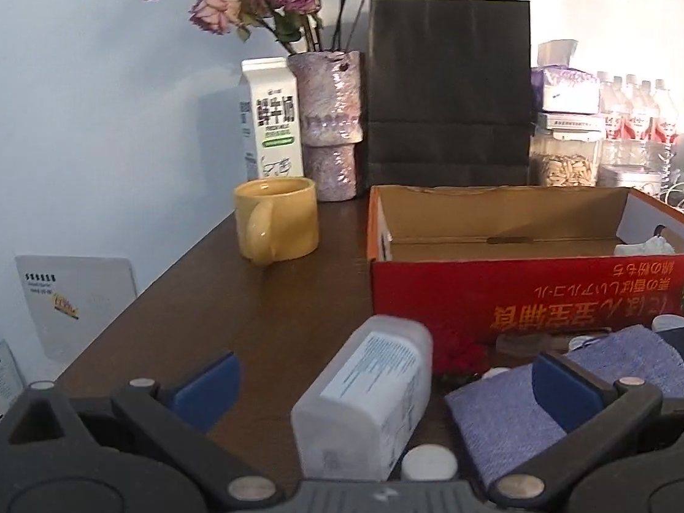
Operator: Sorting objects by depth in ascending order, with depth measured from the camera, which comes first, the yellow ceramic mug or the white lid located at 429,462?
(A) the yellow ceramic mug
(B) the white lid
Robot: (B)
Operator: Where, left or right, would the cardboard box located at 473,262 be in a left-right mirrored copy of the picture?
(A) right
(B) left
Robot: (B)
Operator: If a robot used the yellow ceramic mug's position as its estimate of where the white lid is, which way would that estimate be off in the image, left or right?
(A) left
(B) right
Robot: (A)
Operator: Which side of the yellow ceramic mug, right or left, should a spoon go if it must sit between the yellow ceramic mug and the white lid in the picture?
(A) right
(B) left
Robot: (A)
